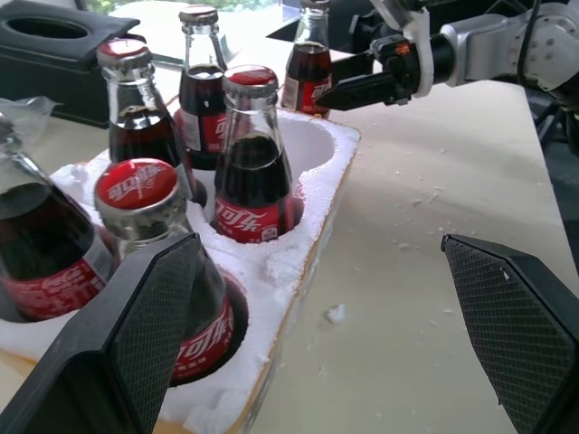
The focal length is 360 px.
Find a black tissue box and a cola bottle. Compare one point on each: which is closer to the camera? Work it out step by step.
Black tissue box: at (49, 42), depth ≈ 39.9 cm
Cola bottle: at (256, 210), depth ≈ 20.7 cm
Compare the depths: 20.7 < 39.9
Answer: cola bottle
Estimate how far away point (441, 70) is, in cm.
32.1
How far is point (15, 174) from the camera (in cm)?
14.8
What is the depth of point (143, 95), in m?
0.203
